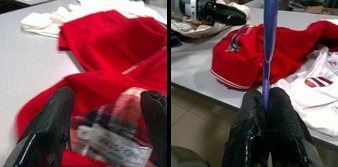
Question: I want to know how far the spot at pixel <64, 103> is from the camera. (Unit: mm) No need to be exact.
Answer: approx. 78mm

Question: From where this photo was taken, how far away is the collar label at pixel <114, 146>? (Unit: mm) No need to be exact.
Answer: approx. 112mm

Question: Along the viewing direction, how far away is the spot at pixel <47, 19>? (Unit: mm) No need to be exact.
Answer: approx. 427mm

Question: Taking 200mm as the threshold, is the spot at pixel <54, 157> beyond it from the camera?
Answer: no

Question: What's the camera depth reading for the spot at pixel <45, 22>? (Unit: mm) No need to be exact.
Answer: approx. 420mm

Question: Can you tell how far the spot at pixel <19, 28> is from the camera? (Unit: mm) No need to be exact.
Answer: approx. 413mm

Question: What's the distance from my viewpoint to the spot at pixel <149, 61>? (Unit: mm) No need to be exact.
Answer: approx. 187mm

